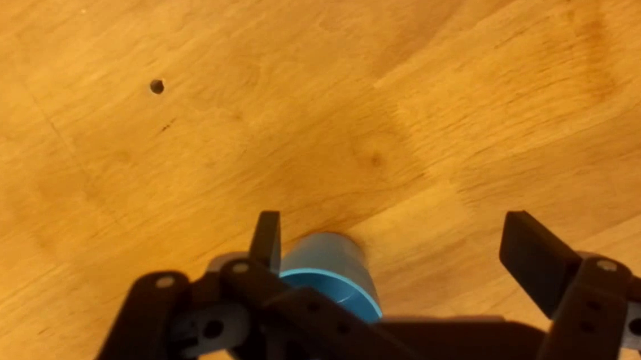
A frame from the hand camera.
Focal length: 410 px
**Say the depth of the blue cup at (331, 253).**
9.4 inches

**Estimate depth: the spot at pixel (333, 18).**
9.9 inches

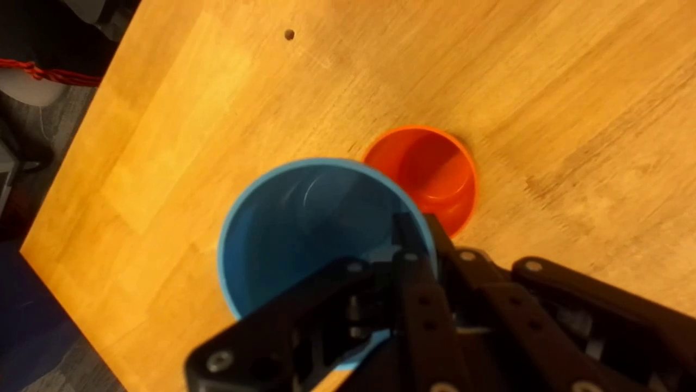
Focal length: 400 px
**Say the depth of the orange cup at (435, 169).**
12.4 inches

**Estimate depth: the spot at pixel (658, 195).**
10.5 inches

